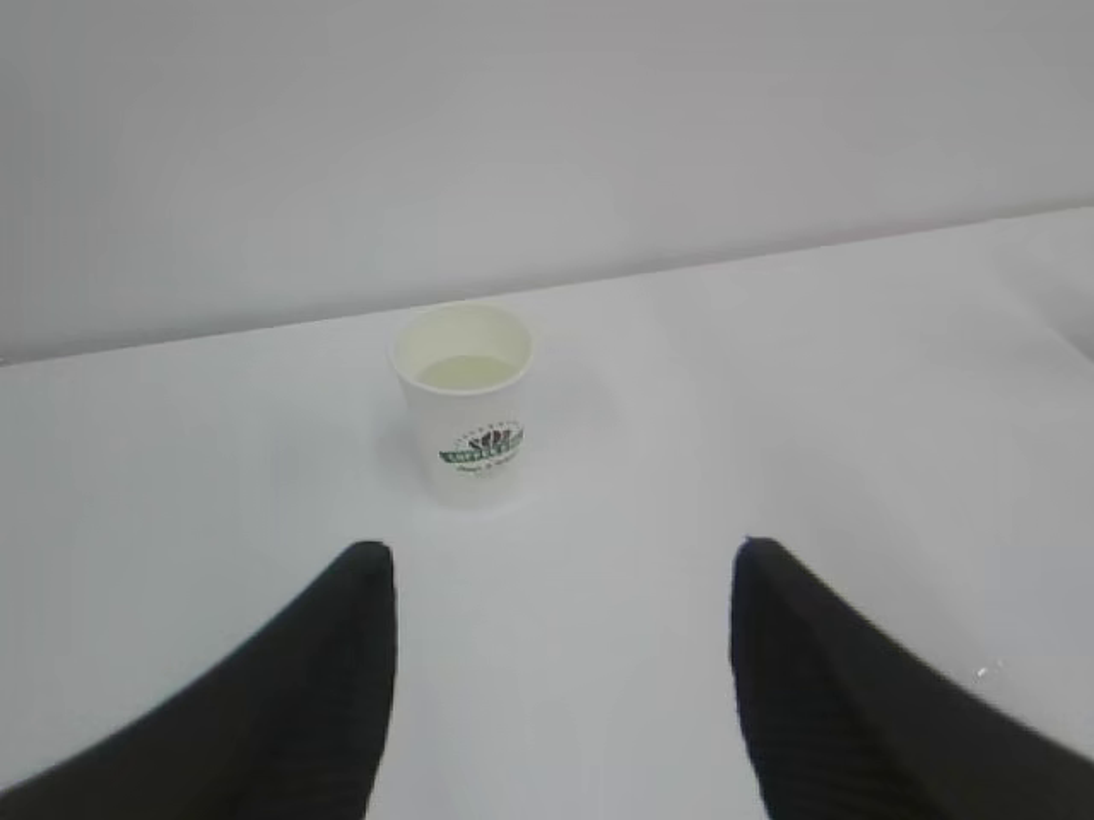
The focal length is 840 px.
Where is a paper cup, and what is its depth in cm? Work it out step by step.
Position in the image: (462, 359)
Endpoints: (462, 303), (462, 504)
Size in pixels = 504 - 303 = 201 px
Physical size ≈ 12.6 cm
Depth = focal length * physical size / size in pixels = 840 * 12.6 / 201 = 52.7 cm
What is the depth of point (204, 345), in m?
0.662
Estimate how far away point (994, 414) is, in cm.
59.1
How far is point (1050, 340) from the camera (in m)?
0.653
